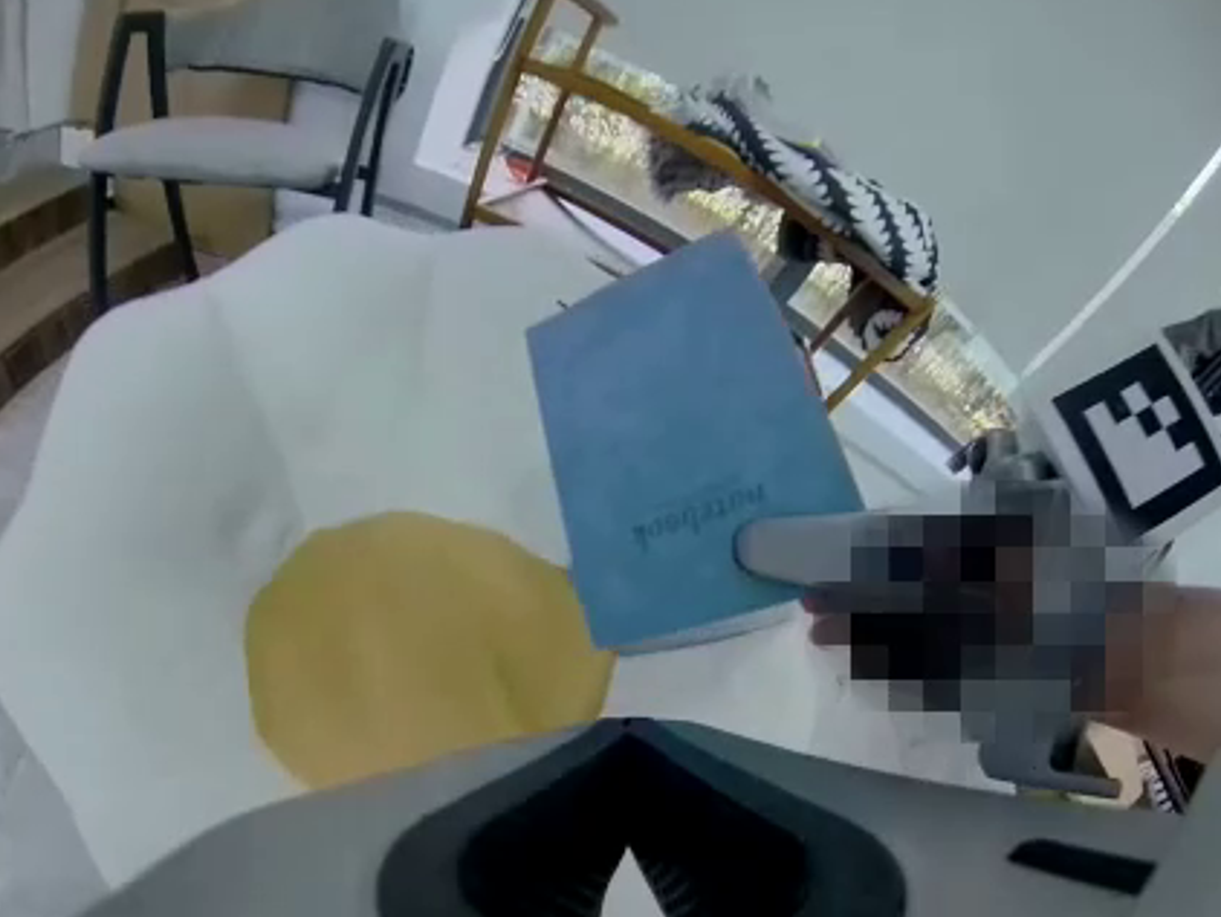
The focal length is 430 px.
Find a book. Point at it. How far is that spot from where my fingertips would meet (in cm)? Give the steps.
Where the fingertips would meet: at (646, 711), depth ≈ 11.0 cm
Book: at (687, 426), depth ≈ 21.9 cm
Ahead = object depth − fingertip depth = 21.9 − 11.0 = 10.9 cm
Right of the fingertips ≈ 2.8 cm
Down from the fingertips ≈ -9.6 cm
Straight-line distance = √(ahead² + right² + down²) = √(10.9² + 2.8² + (-9.6)²) = 14.8 cm
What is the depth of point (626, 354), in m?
0.235
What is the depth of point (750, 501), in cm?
20.5
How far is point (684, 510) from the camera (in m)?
0.217
